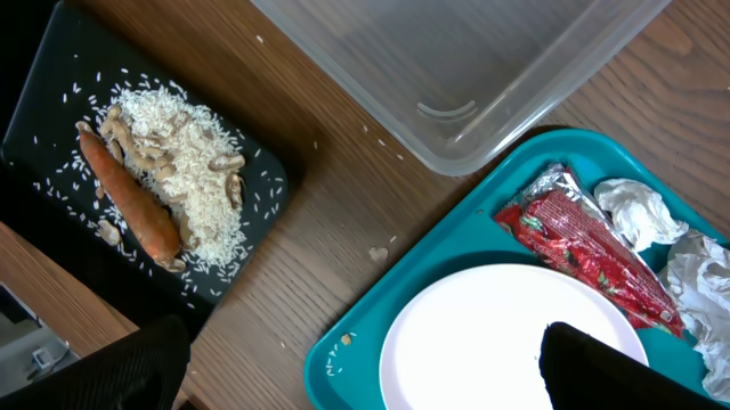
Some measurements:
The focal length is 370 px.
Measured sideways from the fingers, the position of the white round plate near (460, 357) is 7.4 cm to the right.
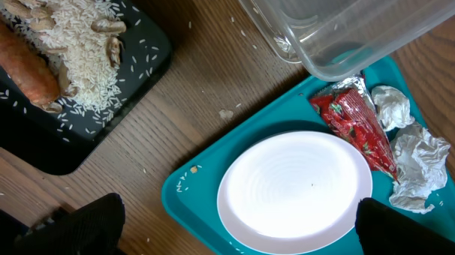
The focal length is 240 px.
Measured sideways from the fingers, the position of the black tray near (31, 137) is 21.7 cm to the left.
